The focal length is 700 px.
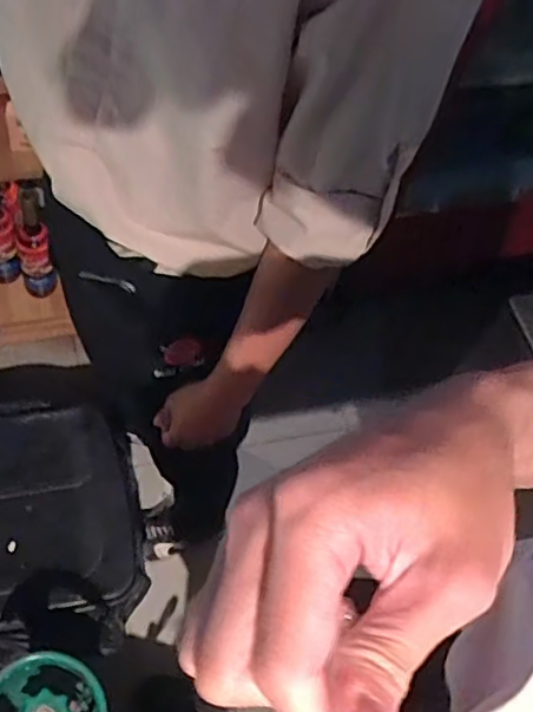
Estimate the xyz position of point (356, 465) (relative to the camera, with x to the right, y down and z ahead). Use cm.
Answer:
(2.4, 3.2, 20.6)

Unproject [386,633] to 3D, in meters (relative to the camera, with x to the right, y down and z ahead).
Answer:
(0.032, 0.078, 0.198)

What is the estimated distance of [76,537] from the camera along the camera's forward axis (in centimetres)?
102.8

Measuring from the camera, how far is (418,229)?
176.2cm

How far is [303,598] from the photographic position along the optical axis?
18.7 cm

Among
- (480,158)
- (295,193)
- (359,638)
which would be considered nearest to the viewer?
(359,638)

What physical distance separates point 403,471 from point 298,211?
41.7 cm

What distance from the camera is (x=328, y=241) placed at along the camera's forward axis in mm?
620

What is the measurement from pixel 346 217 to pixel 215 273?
150 mm

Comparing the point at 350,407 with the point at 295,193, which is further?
the point at 350,407

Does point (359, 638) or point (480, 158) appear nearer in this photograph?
point (359, 638)

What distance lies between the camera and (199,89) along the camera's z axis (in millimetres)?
556

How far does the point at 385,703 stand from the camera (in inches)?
7.28

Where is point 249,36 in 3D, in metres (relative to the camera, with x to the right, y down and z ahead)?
(-0.017, -0.217, 0.515)

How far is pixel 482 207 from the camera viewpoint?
1.77m

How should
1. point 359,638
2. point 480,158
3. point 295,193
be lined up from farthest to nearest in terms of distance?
point 480,158 > point 295,193 > point 359,638

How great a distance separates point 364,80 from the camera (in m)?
0.55

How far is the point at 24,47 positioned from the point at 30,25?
0.02 metres

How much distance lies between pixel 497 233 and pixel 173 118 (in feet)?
4.60

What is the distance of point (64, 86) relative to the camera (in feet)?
1.98

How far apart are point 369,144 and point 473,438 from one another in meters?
0.43

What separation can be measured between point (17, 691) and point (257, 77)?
67.0cm
